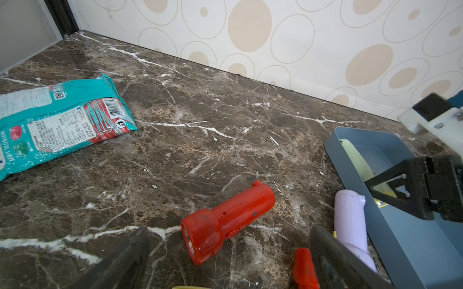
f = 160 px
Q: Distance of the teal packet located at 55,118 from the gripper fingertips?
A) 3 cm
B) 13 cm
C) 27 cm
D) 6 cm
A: C)
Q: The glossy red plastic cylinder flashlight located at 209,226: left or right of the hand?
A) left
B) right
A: A)
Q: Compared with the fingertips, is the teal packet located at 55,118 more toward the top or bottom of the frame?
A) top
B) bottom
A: A)
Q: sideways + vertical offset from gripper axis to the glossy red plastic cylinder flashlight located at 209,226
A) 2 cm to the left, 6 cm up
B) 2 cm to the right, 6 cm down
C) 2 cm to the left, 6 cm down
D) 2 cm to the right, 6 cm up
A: C)
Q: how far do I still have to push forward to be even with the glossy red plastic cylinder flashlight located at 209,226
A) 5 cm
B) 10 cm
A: A)
